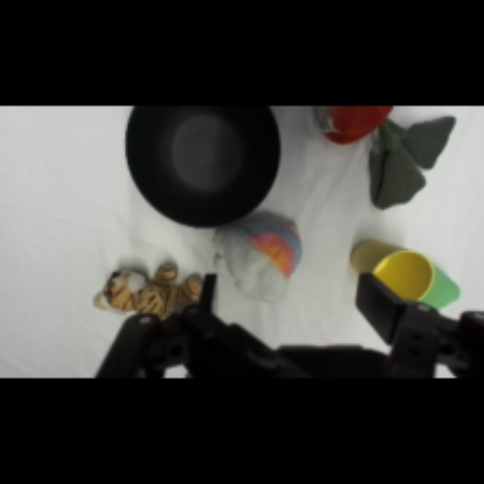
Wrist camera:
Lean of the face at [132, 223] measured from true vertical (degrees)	90
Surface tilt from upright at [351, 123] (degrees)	74
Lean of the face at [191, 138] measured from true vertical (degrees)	89
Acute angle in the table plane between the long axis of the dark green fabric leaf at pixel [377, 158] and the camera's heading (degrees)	9
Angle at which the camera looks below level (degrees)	73
